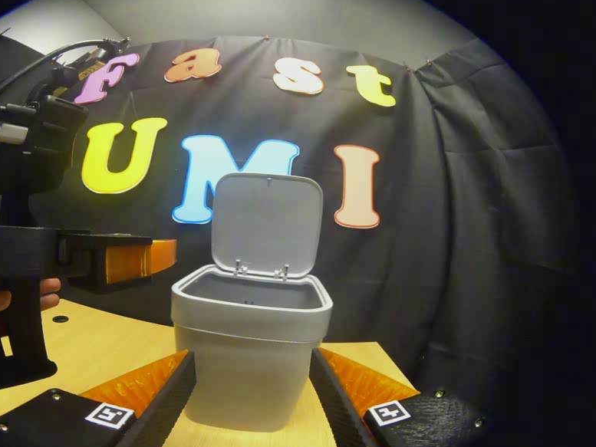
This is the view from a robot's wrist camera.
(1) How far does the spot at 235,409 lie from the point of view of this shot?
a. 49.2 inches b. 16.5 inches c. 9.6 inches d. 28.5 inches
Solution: c.
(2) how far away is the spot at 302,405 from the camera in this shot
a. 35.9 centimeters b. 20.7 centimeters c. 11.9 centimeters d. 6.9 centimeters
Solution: a.
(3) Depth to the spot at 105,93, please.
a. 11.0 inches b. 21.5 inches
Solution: b.
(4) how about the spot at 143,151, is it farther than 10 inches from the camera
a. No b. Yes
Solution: b.
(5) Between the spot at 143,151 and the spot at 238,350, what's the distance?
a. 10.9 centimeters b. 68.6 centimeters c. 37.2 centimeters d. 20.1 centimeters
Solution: b.
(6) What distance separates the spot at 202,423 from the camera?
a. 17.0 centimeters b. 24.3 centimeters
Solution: b.
